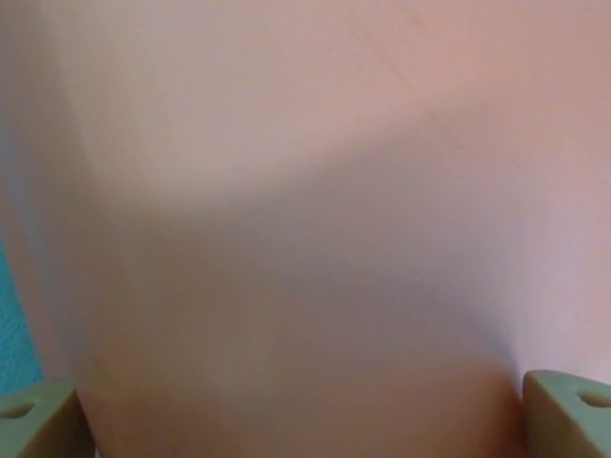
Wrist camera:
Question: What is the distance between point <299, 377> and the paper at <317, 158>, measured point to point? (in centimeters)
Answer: Approx. 2.8 centimeters

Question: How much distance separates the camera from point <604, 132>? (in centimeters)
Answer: Approx. 11.0 centimeters

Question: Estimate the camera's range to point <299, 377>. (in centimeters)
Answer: Approx. 7.8 centimeters

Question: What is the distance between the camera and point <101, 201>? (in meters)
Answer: Approx. 0.070 meters

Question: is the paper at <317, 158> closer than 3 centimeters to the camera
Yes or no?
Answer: No

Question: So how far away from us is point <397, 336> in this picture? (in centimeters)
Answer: Approx. 8.4 centimeters

